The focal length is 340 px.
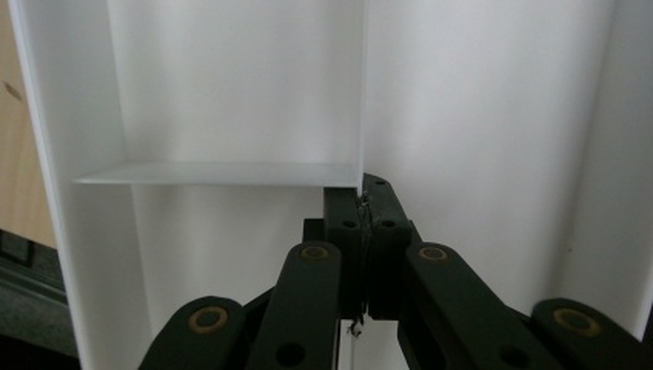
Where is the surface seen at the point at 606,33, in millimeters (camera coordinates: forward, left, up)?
(166, -139, 76)

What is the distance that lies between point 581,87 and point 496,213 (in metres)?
0.077

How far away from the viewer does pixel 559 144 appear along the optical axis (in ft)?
0.575

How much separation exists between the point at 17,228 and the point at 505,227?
1.161 feet

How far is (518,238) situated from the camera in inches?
7.32

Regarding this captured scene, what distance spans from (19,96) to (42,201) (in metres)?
0.078

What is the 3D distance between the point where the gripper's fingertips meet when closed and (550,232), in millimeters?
136

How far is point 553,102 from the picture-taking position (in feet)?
0.563

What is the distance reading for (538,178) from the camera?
17.9 cm

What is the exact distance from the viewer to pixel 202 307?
61mm

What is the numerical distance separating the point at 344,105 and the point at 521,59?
9.3cm

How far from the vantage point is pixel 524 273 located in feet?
0.624

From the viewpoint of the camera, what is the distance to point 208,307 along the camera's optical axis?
61 millimetres

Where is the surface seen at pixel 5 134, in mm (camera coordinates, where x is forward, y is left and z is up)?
(245, 237, 37)

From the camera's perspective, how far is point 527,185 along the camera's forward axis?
18.0 centimetres

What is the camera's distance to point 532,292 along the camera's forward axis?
192 mm

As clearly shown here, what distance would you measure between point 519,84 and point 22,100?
324 millimetres

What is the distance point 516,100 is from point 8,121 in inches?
13.29

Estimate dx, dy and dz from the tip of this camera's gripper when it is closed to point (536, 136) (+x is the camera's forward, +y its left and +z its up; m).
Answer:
(0.061, -0.101, 0.033)

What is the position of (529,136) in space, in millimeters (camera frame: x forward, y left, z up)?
(175, -107, 26)
